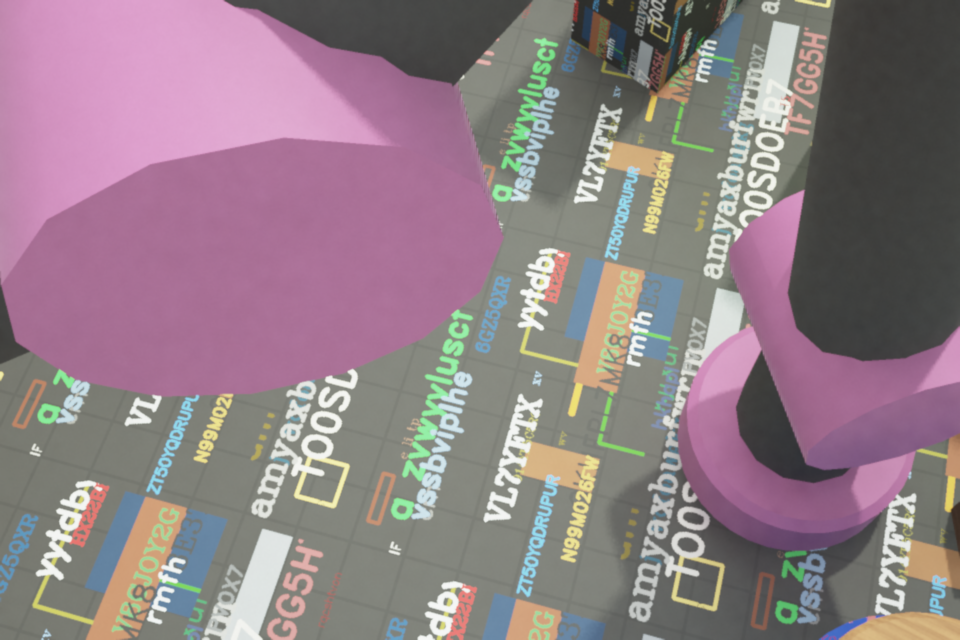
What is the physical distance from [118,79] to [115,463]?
0.40 meters

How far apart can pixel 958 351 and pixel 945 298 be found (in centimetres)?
4.3

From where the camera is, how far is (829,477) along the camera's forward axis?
1.539ft

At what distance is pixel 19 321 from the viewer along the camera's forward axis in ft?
0.54

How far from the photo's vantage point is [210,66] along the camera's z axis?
0.15 m

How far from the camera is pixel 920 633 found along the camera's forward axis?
334 mm

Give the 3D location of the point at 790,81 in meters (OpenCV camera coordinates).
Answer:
(0.161, -0.123, 0.603)

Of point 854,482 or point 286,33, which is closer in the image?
point 286,33

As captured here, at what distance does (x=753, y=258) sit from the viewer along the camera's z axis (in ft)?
1.31

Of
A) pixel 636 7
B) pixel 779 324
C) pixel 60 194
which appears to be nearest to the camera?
pixel 60 194

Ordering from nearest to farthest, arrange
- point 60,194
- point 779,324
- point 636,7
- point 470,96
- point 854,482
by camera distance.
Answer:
point 60,194
point 779,324
point 854,482
point 636,7
point 470,96

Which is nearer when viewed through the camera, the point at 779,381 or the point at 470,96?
the point at 779,381

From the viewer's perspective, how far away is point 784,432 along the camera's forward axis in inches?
17.36

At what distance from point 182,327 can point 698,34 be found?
472mm

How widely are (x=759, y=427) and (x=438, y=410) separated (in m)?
0.14

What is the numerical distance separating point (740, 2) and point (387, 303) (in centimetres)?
49.5

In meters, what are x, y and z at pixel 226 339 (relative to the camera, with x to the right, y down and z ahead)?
(-0.040, 0.003, 0.183)

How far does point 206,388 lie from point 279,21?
7.1 cm

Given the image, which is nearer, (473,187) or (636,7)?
(473,187)

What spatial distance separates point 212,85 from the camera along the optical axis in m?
0.14

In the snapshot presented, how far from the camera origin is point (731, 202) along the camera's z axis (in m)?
0.57

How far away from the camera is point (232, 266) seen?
16.4 cm

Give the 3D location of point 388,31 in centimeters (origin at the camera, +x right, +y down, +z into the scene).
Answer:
(-1.2, -3.8, 15.2)
